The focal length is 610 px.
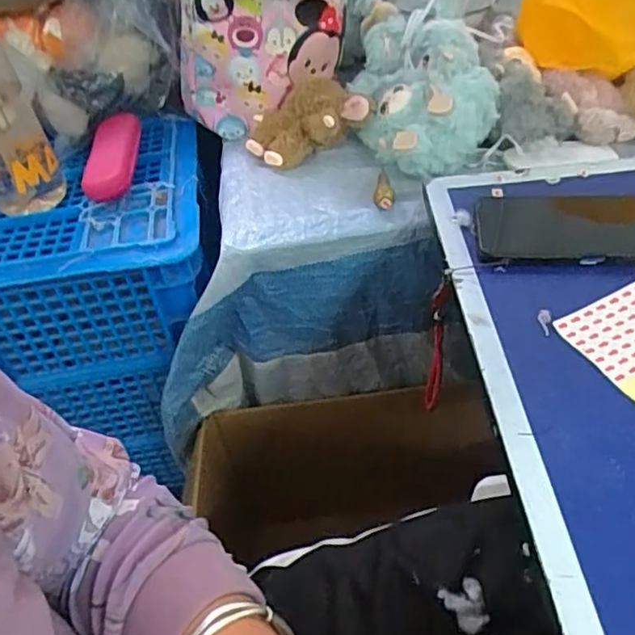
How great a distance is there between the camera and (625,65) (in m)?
0.67

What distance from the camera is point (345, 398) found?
2.456 feet

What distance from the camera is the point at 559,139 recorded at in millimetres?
648

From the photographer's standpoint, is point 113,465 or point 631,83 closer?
point 113,465

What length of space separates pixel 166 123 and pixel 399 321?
0.36 meters

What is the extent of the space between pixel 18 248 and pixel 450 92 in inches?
17.86

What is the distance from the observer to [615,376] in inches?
16.01

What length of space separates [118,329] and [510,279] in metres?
0.40

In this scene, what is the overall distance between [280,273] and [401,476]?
0.34 meters

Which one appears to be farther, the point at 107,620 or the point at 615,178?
the point at 615,178

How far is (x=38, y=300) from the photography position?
0.60 m

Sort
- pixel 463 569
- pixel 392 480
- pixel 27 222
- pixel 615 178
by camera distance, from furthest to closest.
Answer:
pixel 392 480, pixel 27 222, pixel 615 178, pixel 463 569

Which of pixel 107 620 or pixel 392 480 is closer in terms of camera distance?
pixel 107 620

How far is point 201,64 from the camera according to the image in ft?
2.14

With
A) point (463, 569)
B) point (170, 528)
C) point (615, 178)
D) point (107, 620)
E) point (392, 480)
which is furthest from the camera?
point (392, 480)

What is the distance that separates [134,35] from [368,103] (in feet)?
0.93

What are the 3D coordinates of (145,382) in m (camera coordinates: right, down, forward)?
(-0.198, 0.075, 0.706)

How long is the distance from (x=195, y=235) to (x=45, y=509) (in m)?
0.34

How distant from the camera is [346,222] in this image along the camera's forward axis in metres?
0.58

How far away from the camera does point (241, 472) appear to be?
2.591 ft

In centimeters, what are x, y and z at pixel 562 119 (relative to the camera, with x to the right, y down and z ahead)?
(25.5, -20.6, 63.2)

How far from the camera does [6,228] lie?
2.065 ft

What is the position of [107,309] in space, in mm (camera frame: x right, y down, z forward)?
(-211, -8, 618)
